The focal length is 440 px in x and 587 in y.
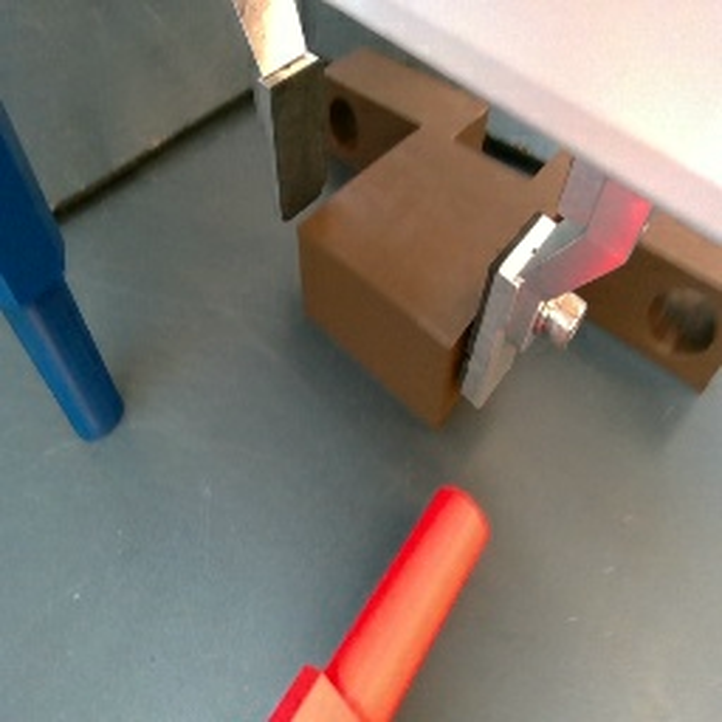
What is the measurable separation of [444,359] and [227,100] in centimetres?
18.4

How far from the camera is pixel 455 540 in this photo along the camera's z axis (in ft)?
0.34

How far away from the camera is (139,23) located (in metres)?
0.21

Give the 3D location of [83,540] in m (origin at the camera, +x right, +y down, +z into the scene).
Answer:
(-0.074, 0.036, 0.120)

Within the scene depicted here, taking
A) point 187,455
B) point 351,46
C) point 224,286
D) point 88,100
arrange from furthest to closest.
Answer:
point 351,46
point 88,100
point 224,286
point 187,455

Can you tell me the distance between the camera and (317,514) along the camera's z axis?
124 millimetres

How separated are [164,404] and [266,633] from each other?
0.07 metres

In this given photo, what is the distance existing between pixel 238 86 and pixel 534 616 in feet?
0.78

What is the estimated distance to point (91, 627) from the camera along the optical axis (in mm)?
108

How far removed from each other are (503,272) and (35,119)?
0.20 m

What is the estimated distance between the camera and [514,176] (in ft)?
0.52

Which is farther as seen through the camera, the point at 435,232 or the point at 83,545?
the point at 435,232

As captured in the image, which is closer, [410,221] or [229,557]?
[229,557]

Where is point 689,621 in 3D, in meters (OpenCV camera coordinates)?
(0.085, 0.049, 0.110)

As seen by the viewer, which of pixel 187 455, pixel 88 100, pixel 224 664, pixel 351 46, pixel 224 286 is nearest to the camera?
pixel 224 664

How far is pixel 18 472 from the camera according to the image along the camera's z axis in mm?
130

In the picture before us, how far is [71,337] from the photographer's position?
0.12 m

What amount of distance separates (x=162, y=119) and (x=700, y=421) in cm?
24.4

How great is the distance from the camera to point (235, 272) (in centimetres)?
17.7

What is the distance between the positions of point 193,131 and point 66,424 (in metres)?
0.15

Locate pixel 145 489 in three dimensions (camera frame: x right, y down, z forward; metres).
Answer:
(-0.060, 0.027, 0.128)

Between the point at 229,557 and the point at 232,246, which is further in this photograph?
the point at 232,246

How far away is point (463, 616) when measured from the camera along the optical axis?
11.1 cm
